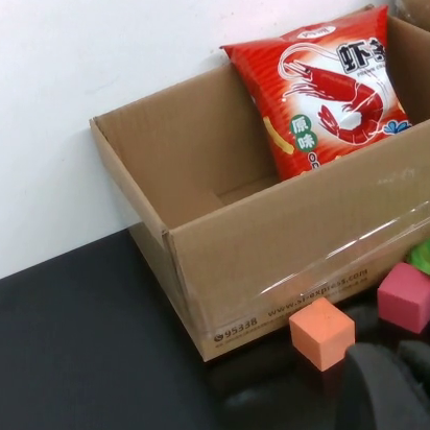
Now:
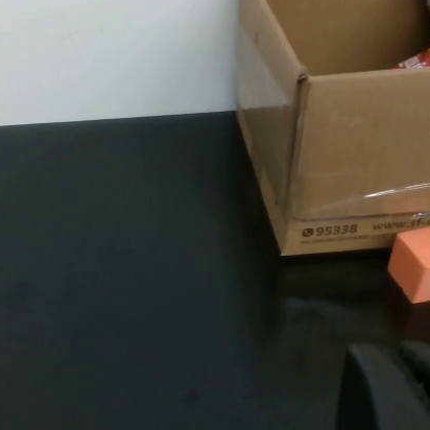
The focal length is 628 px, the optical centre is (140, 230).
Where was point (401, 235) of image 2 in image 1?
[292, 318]
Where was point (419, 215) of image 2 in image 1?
[301, 295]
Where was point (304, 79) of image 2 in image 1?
[166, 234]
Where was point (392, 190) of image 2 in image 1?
[271, 286]
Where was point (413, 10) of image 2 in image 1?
[244, 107]
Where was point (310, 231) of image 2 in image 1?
[220, 336]
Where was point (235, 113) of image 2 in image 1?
[128, 230]
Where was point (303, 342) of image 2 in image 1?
out of view
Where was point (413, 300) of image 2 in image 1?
[321, 368]
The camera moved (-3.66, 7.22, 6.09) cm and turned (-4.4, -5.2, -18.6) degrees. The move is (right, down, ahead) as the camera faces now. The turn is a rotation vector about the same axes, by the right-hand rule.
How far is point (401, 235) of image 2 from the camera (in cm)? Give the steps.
Match in image 1: (292, 318)
Lens distortion: small
Without the rotation = (292, 318) rotated by (4.4, 5.2, 18.6) degrees = (322, 325)
Parallax in y = 325 - 235 = 90 px
Pixels from centre = 325 - 230 = 95 px
Depth = (focal length × move down - pixels from centre × move ahead) / parallax = (628 × 7.22 - 95 × 6.09) / 90 = (4534.16 - 578.55) / 90 = 3955.61 / 90 = 44.0 cm
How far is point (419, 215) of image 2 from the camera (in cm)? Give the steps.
Match in image 1: (301, 295)
Lens distortion: small
Without the rotation = (301, 295) rotated by (4.4, 5.2, 18.6) degrees = (339, 306)
Parallax in y = 306 - 215 = 91 px
Pixels from centre = 306 - 230 = 76 px
Depth = (focal length × move down - pixels from centre × move ahead) / parallax = (628 × 7.22 - 76 × 6.09) / 91 = (4534.16 - 462.84) / 91 = 4071.32 / 91 = 44.7 cm
